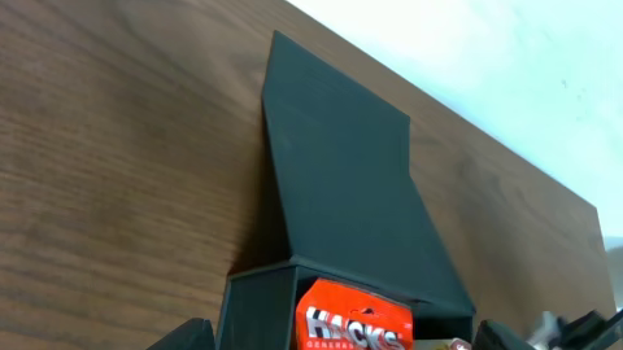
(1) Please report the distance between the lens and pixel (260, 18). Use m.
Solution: 0.416 meters
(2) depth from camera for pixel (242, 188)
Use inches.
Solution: 13.6 inches
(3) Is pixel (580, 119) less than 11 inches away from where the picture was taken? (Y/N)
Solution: N
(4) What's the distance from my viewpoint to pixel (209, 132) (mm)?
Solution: 342 millimeters
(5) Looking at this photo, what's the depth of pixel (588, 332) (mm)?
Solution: 257 millimeters
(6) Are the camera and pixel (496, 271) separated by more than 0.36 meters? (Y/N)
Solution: Y
